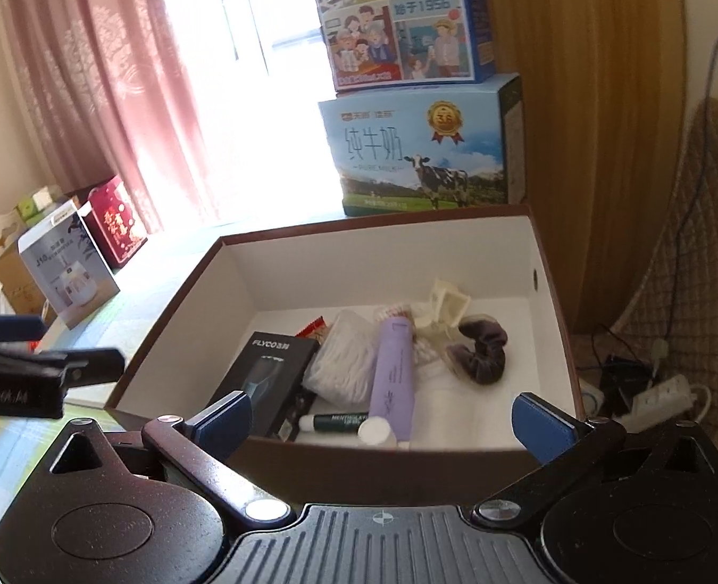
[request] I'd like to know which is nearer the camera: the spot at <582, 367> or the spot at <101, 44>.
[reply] The spot at <582, 367>, it seems.
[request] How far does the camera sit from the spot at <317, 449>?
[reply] Looks like 205 mm.
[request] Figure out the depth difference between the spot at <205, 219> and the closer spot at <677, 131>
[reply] About 1219 mm further away.
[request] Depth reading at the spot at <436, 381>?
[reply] Somewhere near 363 mm.
